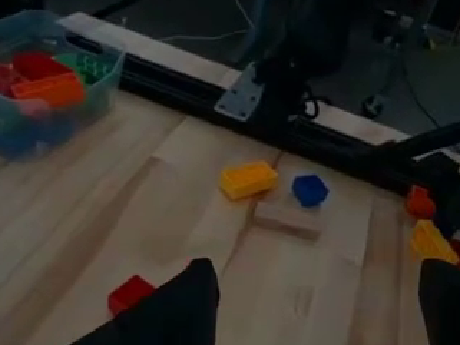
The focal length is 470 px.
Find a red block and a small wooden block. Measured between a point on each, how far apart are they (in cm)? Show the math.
Red block: pixel (37, 67), depth ≈ 51.1 cm
Small wooden block: pixel (280, 218), depth ≈ 52.2 cm
Gap across the image ≈ 31.6 cm
Depth gap = 52.2 − 51.1 = 1.1 cm
Distance = √(gap across the image² + depth gap²) = √(31.6² + 1.1²) = 31.6 cm
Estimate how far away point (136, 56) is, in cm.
70.3
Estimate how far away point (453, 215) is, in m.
0.485
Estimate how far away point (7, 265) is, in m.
0.397
